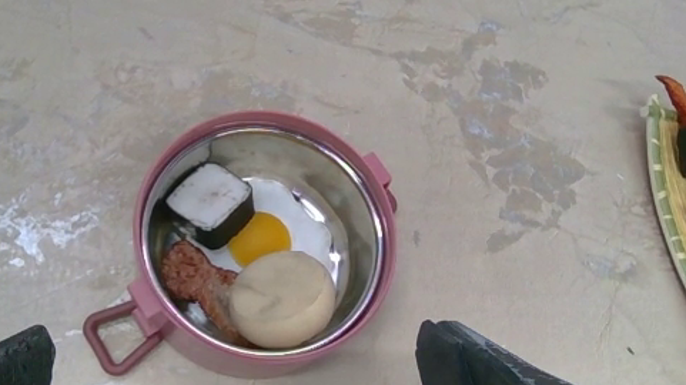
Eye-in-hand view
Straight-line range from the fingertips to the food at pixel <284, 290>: seven inches.
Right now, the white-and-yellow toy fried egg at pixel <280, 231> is nine inches from the gripper tips.
